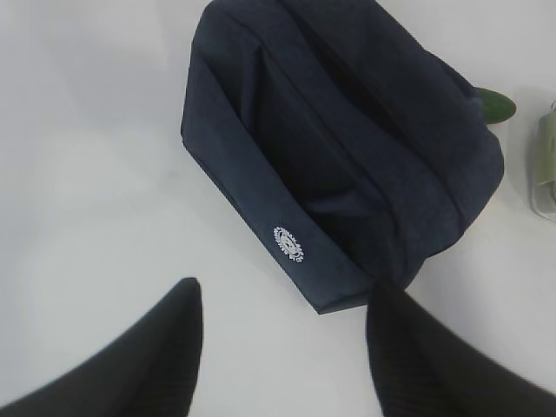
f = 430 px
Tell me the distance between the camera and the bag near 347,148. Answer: About 23.0 centimeters
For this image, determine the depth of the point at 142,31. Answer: About 44.8 centimeters
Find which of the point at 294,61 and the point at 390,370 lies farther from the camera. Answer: The point at 294,61
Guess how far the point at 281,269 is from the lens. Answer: About 40.0 centimeters
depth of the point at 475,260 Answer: About 44.3 centimeters
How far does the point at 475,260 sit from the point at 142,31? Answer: About 41.8 centimeters
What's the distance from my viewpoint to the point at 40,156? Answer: About 38.8 centimeters
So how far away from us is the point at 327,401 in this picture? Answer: About 37.1 centimeters
